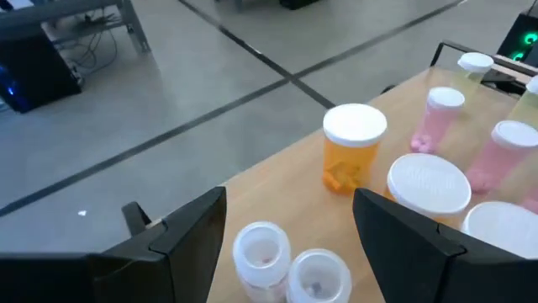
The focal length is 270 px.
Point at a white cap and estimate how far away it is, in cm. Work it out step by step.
Location: (354, 121)
Edge pixels: (323, 125), (386, 125)
Apparent size = 386 - 323 = 63 px
True size ~ 4.4 cm
Distance = focal length * true size / apparent size = 270 * 4.4 / 63 = 18.9 cm
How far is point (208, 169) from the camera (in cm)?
154.9
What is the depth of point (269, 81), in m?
2.090
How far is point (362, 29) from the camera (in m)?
2.544
